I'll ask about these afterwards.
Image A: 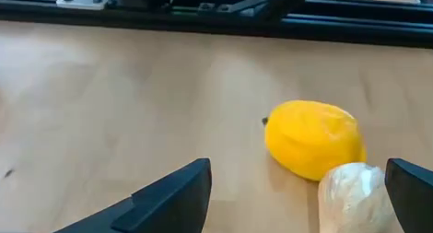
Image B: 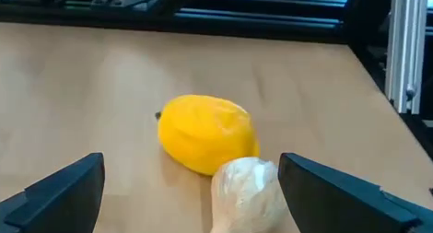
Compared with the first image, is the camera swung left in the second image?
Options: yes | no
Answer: no
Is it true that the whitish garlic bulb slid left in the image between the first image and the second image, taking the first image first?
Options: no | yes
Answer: yes
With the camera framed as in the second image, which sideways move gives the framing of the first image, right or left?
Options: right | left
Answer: left
